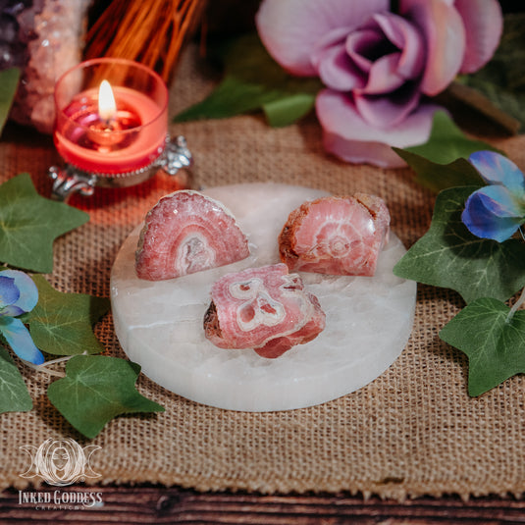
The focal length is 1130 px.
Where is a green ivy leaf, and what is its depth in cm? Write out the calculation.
Pixel: (255, 87)
Edge pixels: (175, 117), (320, 87)
Span in pixels = sqrt((320 - 175)**2 + (117 - 87)**2) = 148 px
Physical span ~ 6.1 cm
Depth = focal length * physical span / span in pixels = 1130 * 6.1 / 148 = 46.6 cm
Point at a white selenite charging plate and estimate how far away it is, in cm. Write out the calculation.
Pixel: (249, 374)
Edge pixels: (114, 318), (411, 321)
Span in pixels = sqrt((411 - 114)**2 + (321 - 318)**2) = 297 px
Physical span ~ 9.5 cm
Depth = focal length * physical span / span in pixels = 1130 * 9.5 / 297 = 36.1 cm
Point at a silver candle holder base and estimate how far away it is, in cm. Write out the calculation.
Pixel: (92, 180)
Edge pixels: (52, 187), (192, 158)
Span in pixels = sqrt((192 - 52)**2 + (187 - 158)**2) = 143 px
Physical span ~ 5.2 cm
Depth = focal length * physical span / span in pixels = 1130 * 5.2 / 143 = 41.1 cm
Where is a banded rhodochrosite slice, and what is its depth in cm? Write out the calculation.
Pixel: (262, 311)
Edge pixels: (207, 311), (323, 312)
Span in pixels = sqrt((323 - 207)**2 + (312 - 311)**2) = 116 px
Physical span ~ 3.6 cm
Depth = focal length * physical span / span in pixels = 1130 * 3.6 / 116 = 35.1 cm
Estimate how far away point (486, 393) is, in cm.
36.2
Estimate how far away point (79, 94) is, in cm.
41.4
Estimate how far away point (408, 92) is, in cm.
43.8
